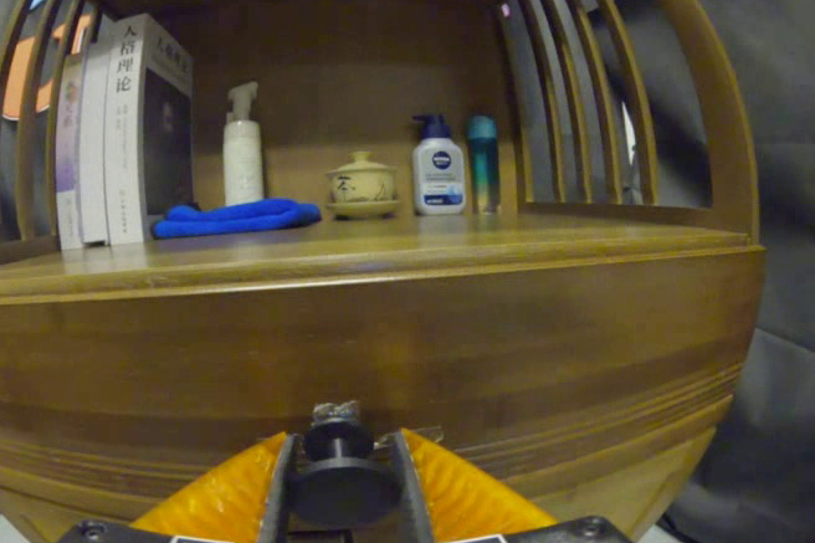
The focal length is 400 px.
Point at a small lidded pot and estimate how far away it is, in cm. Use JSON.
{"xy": [362, 183], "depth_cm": 39.9}
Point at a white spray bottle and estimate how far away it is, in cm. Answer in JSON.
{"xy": [241, 155], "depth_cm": 41.4}
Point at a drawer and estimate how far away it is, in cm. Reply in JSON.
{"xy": [164, 385], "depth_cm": 13.2}
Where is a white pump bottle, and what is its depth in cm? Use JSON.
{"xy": [436, 170], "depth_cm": 44.0}
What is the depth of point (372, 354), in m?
0.136
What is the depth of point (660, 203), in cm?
24.4
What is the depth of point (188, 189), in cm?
44.3
